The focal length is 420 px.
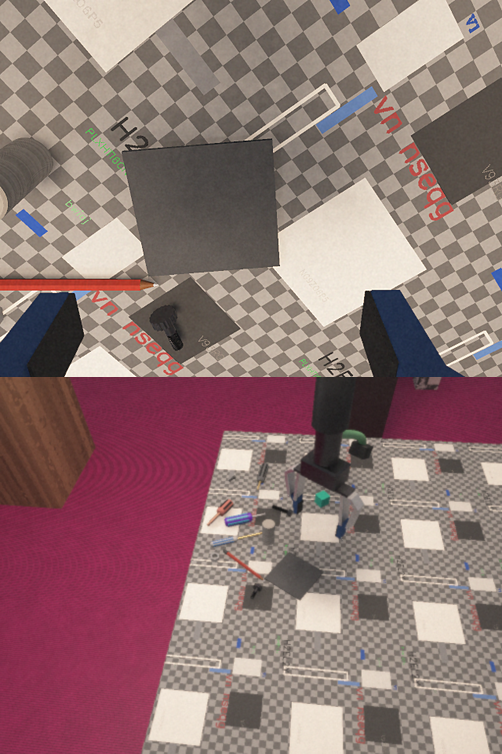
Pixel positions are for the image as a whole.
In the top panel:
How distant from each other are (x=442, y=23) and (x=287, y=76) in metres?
0.090

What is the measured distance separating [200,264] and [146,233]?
4.3 centimetres

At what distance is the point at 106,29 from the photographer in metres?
0.234

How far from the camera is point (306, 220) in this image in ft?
0.941

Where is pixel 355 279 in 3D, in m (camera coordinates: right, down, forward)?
(0.076, 0.067, 0.308)

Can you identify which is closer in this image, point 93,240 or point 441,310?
point 93,240

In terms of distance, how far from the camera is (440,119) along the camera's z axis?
0.260 meters

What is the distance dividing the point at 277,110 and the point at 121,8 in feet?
0.340

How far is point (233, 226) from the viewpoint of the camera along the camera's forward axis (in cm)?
28.4

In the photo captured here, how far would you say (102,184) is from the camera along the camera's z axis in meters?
0.272

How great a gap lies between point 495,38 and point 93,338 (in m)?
0.339

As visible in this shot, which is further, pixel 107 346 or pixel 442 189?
pixel 107 346

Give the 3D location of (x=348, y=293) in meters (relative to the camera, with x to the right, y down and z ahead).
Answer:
(0.072, 0.078, 0.313)

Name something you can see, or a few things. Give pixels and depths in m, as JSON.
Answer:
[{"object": "cylinder", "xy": [21, 170], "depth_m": 0.229}, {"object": "pencil", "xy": [75, 284], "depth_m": 0.295}, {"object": "bolt", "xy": [165, 323], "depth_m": 0.298}, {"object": "tile", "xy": [205, 207], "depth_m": 0.278}]

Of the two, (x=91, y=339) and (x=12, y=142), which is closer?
(x=12, y=142)

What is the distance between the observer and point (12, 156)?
0.231 metres

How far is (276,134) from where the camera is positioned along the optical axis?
261 millimetres

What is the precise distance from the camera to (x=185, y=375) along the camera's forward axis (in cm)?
34.3
